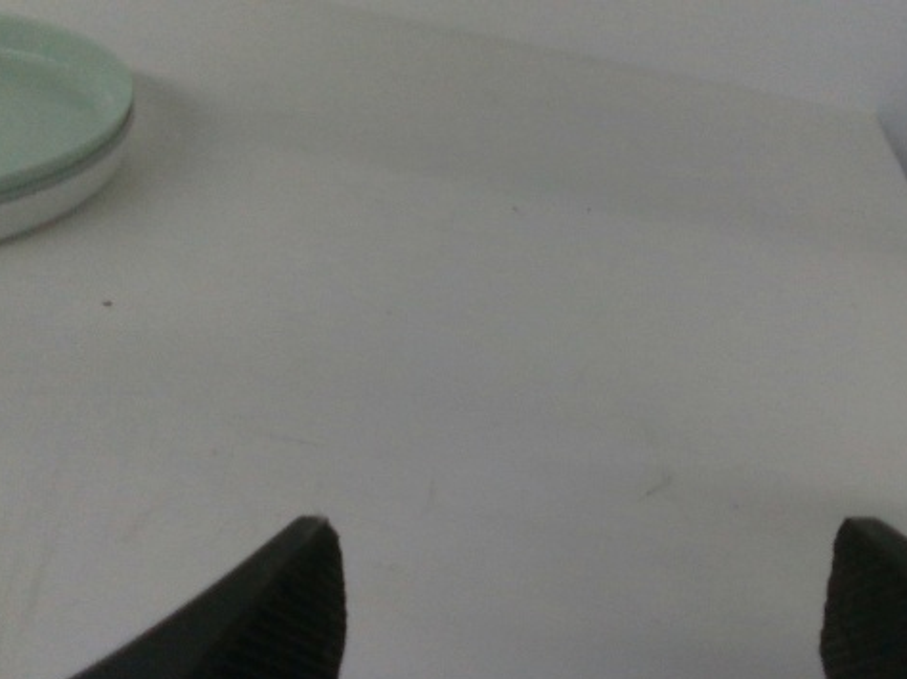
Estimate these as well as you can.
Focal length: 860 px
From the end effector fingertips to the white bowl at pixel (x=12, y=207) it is 324 mm.
